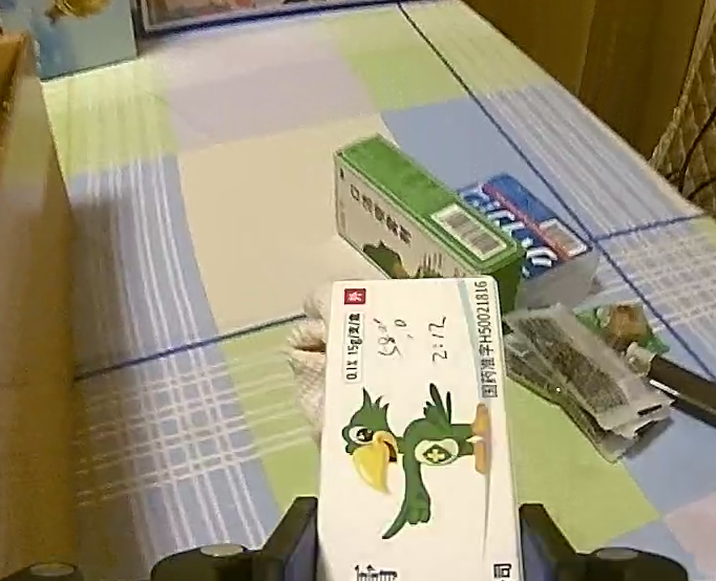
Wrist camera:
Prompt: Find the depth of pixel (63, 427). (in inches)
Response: 12.8 in.

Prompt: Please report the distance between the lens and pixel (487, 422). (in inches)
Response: 6.0 in.

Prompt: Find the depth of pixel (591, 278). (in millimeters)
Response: 409 mm.

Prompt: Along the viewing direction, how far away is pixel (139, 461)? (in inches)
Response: 13.2 in.

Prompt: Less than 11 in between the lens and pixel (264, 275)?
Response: No.

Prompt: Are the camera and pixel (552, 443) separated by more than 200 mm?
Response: Yes.

